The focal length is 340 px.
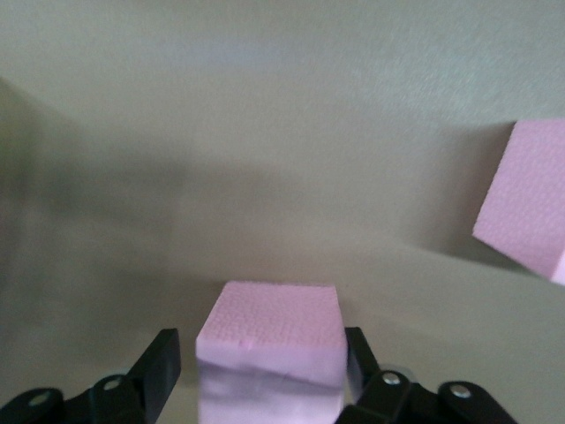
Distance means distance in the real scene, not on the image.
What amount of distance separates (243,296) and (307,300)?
3.2 centimetres

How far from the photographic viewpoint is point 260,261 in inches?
7.22

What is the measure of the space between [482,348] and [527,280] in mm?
45

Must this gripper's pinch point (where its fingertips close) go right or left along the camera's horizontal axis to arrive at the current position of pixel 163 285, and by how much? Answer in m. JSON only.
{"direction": "left", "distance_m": 0.056}

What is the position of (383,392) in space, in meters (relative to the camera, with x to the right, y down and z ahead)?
(0.030, 0.054, 0.102)

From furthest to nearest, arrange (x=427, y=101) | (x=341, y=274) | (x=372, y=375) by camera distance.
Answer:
(x=341, y=274) > (x=427, y=101) > (x=372, y=375)

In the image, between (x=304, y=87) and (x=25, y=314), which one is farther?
(x=25, y=314)

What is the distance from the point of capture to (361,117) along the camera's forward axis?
16.4 centimetres

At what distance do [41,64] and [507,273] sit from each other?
25.8 cm

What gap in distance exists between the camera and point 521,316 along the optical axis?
0.601 ft

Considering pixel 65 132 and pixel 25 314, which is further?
pixel 25 314

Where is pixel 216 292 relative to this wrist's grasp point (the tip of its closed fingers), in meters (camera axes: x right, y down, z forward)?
(-0.027, -0.016, 0.025)

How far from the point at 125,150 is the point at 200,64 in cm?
5.8

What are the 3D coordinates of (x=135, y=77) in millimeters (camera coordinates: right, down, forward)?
(-73, -66, 165)

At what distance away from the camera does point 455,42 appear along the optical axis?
155 millimetres

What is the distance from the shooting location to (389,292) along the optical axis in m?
0.184

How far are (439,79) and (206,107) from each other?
11.2 cm

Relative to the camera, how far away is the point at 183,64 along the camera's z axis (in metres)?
0.163

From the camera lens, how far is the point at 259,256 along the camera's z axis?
183 millimetres

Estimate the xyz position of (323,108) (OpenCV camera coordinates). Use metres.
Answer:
(0.019, -0.051, 0.164)

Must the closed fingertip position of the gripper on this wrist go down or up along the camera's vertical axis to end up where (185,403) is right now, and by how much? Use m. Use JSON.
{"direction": "down", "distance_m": 0.055}

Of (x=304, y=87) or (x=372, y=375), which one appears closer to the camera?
(x=372, y=375)

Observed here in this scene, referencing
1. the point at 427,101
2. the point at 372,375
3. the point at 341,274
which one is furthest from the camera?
the point at 341,274

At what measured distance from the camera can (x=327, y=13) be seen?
0.155m

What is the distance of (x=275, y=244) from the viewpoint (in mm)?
181

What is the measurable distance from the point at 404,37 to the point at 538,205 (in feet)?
0.302

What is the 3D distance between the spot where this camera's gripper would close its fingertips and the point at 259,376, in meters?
0.034
